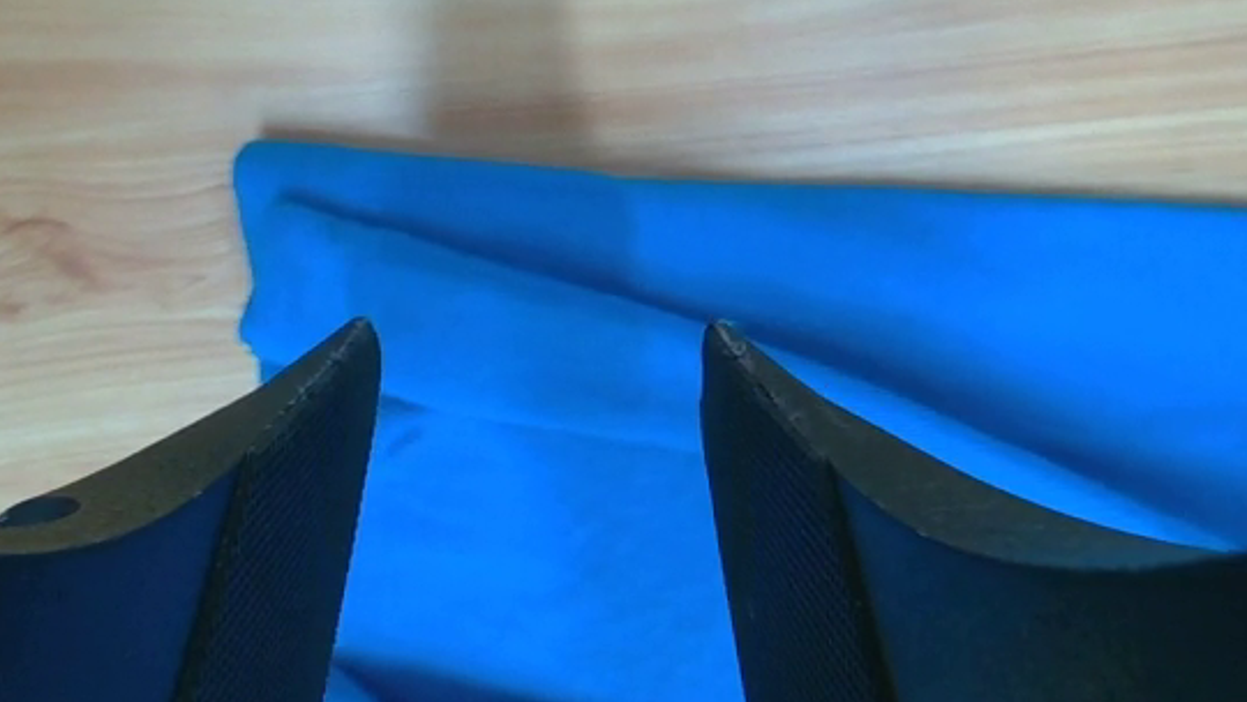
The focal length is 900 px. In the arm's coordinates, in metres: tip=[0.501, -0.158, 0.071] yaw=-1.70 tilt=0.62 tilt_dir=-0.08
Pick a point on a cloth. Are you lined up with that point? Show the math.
Cloth: pixel (1065, 347)
Where the gripper would land if lowered vertically: (547, 275)
Offset right in the picture ≈ 0.115 m
Offset up in the picture ≈ -0.018 m
Picture right, in the arm's axes = (cos(yaw), sin(yaw)) = (cos(-1.70), sin(-1.70)) = (-0.129, -0.992)
Picture up, in the arm's axes = (-sin(yaw), cos(yaw)) = (0.992, -0.129)
Move = offset right × picture right + offset up × picture up = 0.115 × (-0.129, -0.992) + (-0.018) × (0.992, -0.129) = (-0.033, -0.112) m
Goal = tip + move = (0.501, -0.158) + (-0.033, -0.112) = (0.468, -0.270) m
Distance to move = √((-0.033)² + (-0.112)²) = 0.117 m
Lined up (within 0.02 m)? 0.117 ≥ 0.02, so no
